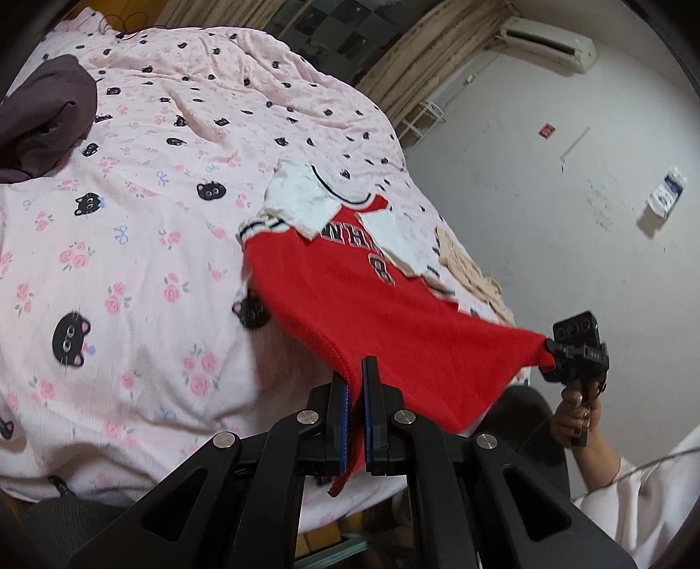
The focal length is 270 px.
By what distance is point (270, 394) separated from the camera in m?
0.161

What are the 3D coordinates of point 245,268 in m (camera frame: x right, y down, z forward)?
(-0.081, -0.022, 0.196)

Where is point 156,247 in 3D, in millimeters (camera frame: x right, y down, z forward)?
(-134, -34, 149)

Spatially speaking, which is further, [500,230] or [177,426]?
[500,230]

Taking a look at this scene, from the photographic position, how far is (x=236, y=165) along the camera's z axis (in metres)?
0.301

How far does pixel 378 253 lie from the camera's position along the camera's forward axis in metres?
0.364

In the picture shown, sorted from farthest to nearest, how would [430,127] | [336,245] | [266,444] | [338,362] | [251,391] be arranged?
[430,127] → [336,245] → [251,391] → [338,362] → [266,444]

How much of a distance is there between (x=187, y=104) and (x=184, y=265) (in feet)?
1.437

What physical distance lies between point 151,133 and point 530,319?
1.615m

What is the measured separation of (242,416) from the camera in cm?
14.8

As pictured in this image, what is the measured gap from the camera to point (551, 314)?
1128mm

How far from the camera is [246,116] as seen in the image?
18.11 inches

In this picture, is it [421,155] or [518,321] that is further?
[421,155]

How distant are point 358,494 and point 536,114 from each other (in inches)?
84.57

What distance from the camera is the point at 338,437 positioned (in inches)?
2.85

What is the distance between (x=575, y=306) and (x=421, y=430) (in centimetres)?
147.8

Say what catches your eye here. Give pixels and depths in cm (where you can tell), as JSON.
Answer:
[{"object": "dark brownish garment", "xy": [44, 118]}, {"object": "beige garment", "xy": [468, 267], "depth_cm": 65.1}, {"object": "red basketball jersey", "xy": [394, 324], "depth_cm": 24.8}, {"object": "pink bed sheet", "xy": [131, 263], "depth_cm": 13.3}]

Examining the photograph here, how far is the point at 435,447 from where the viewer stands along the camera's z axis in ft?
0.210
